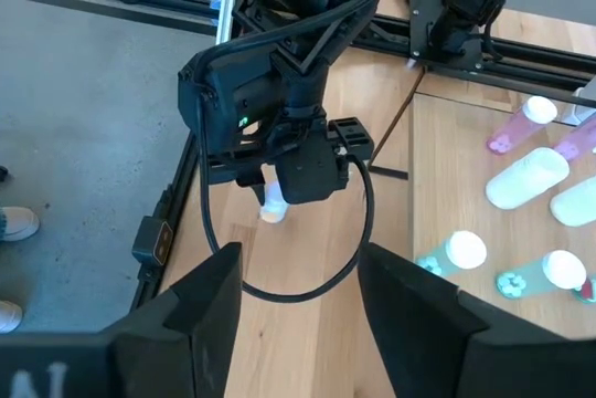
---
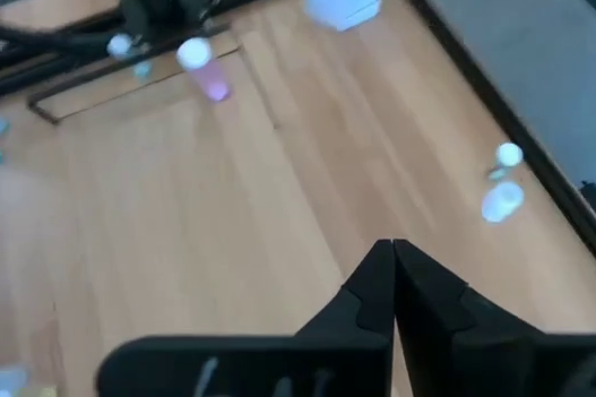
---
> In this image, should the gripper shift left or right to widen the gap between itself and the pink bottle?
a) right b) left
a
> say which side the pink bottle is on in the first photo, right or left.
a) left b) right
b
